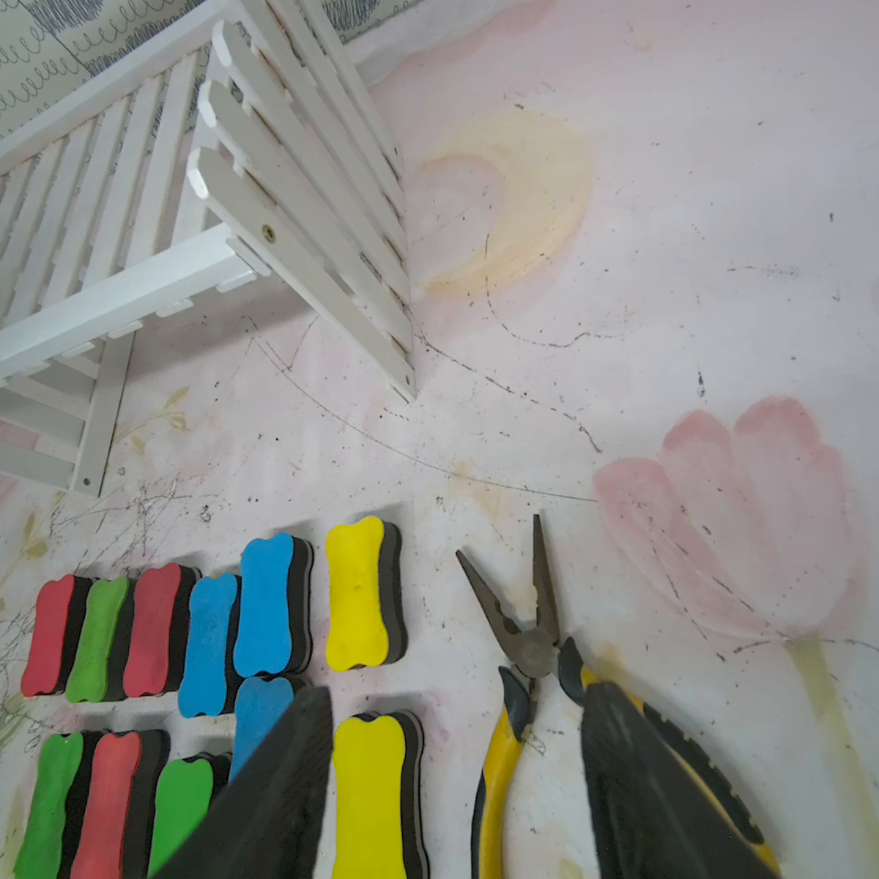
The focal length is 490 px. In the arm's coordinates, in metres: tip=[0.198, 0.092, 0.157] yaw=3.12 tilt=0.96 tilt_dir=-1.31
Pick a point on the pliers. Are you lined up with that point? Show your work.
Pliers: pixel (529, 645)
Spot straight below the gripper: (573, 696)
Offset right in the image ≈ -0.018 m
Offset up in the image ≈ 0.019 m
Image right, in the arm's axes = (cos(yaw), sin(yaw)) = (cos(3.12), sin(3.12)) = (-1.000, 0.022)
Image up, in the arm's axes = (-sin(yaw), cos(yaw)) = (-0.022, -1.000)
Move = offset right × image right + offset up × image up = -0.018 × (-1.000, 0.022) + 0.019 × (-0.022, -1.000) = (0.018, -0.019) m
Goal = tip + move = (0.198, 0.092) + (0.018, -0.019) = (0.216, 0.073) m
Distance to move = √(0.018² + (-0.019)²) = 0.026 m
Lined up (within 0.02 m)? 0.026 ≥ 0.02, so no
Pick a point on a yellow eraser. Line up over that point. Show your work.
Yellow eraser: pixel (363, 547)
Spot straight below the gripper: (573, 696)
Offset right in the image ≈ -0.103 m
Offset up in the image ≈ 0.066 m
Image right, in the arm's axes = (cos(yaw), sin(yaw)) = (cos(3.12), sin(3.12)) = (-1.000, 0.022)
Image up, in the arm's axes = (-sin(yaw), cos(yaw)) = (-0.022, -1.000)
Move = offset right × image right + offset up × image up = -0.103 × (-1.000, 0.022) + 0.066 × (-0.022, -1.000) = (0.102, -0.068) m
Goal = tip + move = (0.198, 0.092) + (0.102, -0.068) = (0.300, 0.024) m
Distance to move = √(0.102² + (-0.068)²) = 0.123 m
Already lined up (within 0.02 m)? 0.123 ≥ 0.02, so no
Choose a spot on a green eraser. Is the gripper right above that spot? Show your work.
Green eraser: pixel (104, 642)
Spot straight below the gripper: (573, 696)
Offset right in the image ≈ -0.296 m
Offset up in the image ≈ 0.024 m
Image right, in the arm's axes = (cos(yaw), sin(yaw)) = (cos(3.12), sin(3.12)) = (-1.000, 0.022)
Image up, in the arm's axes = (-sin(yaw), cos(yaw)) = (-0.022, -1.000)
Move = offset right × image right + offset up × image up = -0.296 × (-1.000, 0.022) + 0.024 × (-0.022, -1.000) = (0.295, -0.031) m
Goal = tip + move = (0.198, 0.092) + (0.295, -0.031) = (0.493, 0.061) m
Distance to move = √(0.295² + (-0.031)²) = 0.297 m
Lined up (within 0.02 m)? 0.297 ≥ 0.02, so no
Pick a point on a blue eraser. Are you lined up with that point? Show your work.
Blue eraser: pixel (270, 648)
Spot straight below the gripper: (573, 696)
Offset right in the image ≈ -0.160 m
Offset up in the image ≈ 0.020 m
Image right, in the arm's axes = (cos(yaw), sin(yaw)) = (cos(3.12), sin(3.12)) = (-1.000, 0.022)
Image up, in the arm's axes = (-sin(yaw), cos(yaw)) = (-0.022, -1.000)
Move = offset right × image right + offset up × image up = -0.160 × (-1.000, 0.022) + 0.020 × (-0.022, -1.000) = (0.160, -0.024) m
Goal = tip + move = (0.198, 0.092) + (0.160, -0.024) = (0.358, 0.068) m
Distance to move = √(0.160² + (-0.024)²) = 0.162 m
Lined up (within 0.02 m)? 0.162 ≥ 0.02, so no
